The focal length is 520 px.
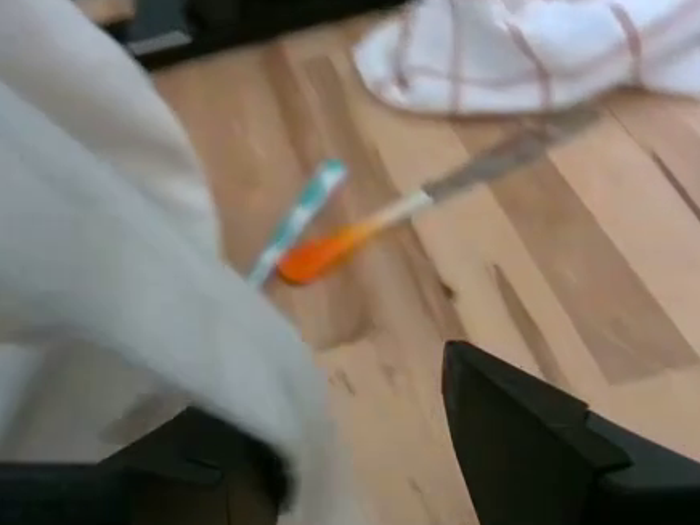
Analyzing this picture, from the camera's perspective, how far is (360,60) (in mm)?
395

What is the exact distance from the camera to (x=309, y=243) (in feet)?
1.02

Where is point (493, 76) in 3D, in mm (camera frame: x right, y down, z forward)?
(94, -123, 355)

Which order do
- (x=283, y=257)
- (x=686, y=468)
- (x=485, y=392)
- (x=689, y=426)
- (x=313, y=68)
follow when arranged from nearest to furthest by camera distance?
1. (x=686, y=468)
2. (x=485, y=392)
3. (x=689, y=426)
4. (x=283, y=257)
5. (x=313, y=68)

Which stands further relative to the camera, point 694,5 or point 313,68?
point 313,68

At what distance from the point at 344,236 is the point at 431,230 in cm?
5.1

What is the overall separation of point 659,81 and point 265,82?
27.7 centimetres

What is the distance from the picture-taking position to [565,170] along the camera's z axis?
0.33 metres

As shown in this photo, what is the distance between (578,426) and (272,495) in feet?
0.15

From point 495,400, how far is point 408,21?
36.4cm

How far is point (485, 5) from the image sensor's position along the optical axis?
337 mm

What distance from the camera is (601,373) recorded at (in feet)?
0.83

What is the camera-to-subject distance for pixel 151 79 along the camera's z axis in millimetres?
437

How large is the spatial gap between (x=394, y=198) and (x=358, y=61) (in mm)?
130

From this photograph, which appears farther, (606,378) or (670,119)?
(670,119)

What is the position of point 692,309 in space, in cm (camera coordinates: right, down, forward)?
(16.8, 2.3, 26.9)

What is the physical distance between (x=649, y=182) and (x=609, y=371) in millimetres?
131

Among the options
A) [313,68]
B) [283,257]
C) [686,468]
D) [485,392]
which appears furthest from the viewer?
[313,68]

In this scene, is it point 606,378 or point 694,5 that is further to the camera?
point 694,5

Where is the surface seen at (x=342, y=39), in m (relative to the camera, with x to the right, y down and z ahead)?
(-0.007, -0.188, 0.444)

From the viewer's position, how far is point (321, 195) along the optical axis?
33.5cm

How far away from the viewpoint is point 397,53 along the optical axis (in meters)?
0.38

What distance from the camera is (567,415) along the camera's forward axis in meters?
0.07
